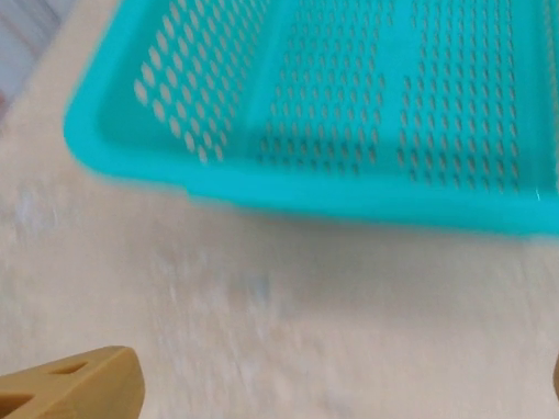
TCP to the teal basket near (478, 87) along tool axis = 23 centimeters
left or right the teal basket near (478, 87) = right
